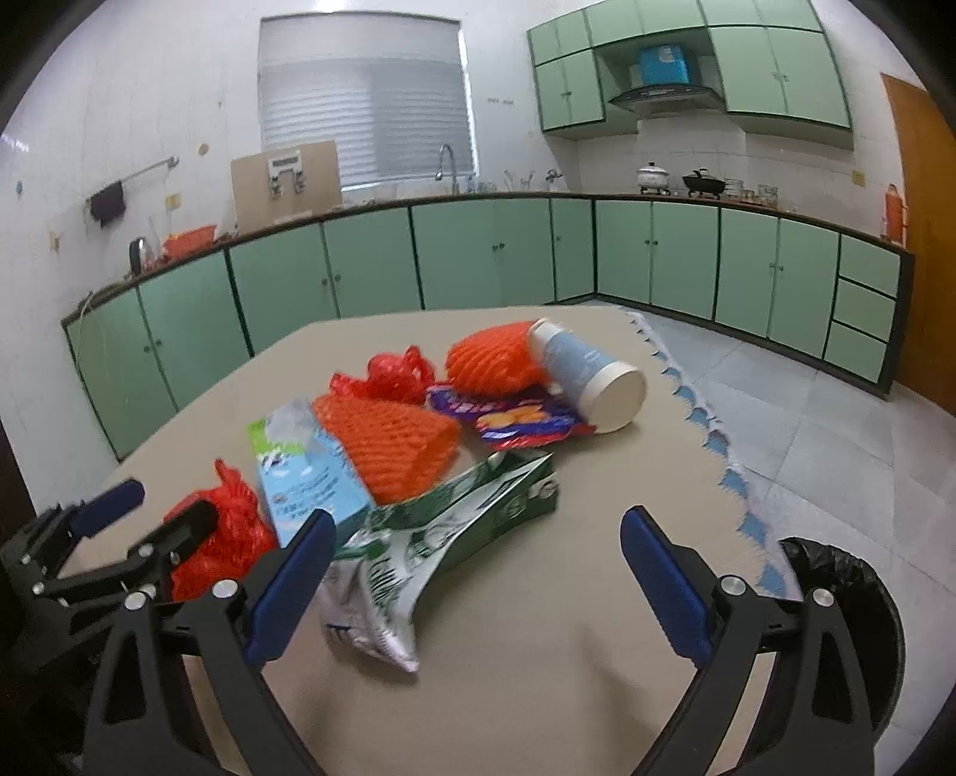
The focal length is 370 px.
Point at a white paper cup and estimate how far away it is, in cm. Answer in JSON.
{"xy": [605, 389], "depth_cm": 21.5}
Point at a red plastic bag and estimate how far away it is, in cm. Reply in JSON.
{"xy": [240, 537], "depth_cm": 13.6}
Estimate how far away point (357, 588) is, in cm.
11.8
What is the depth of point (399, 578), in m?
0.12
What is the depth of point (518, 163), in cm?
234.7
